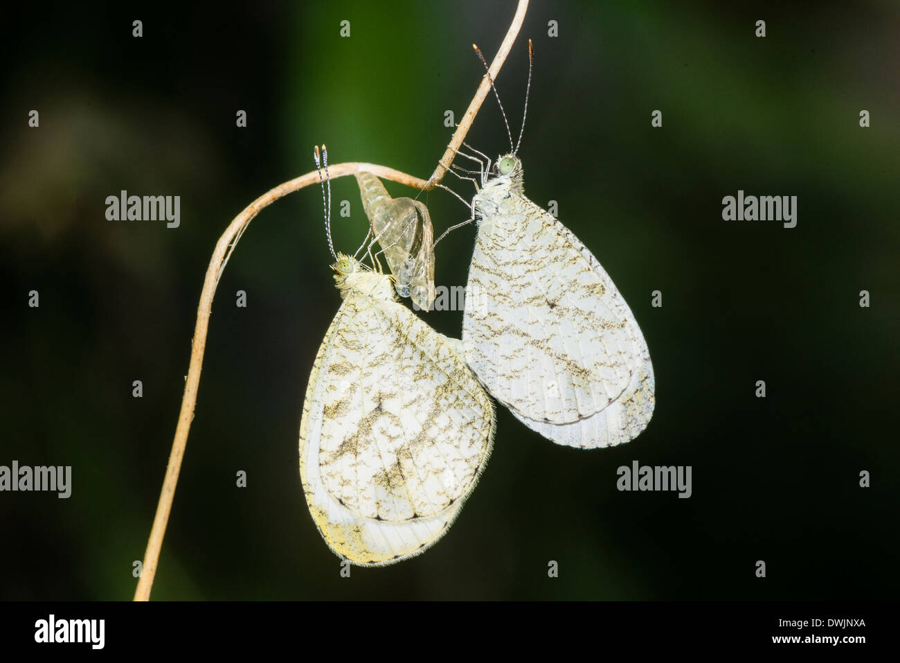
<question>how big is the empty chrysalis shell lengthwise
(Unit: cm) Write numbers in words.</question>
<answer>one centimetre</answer>
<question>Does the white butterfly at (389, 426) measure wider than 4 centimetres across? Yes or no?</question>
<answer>no</answer>
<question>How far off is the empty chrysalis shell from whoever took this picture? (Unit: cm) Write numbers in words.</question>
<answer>six centimetres</answer>
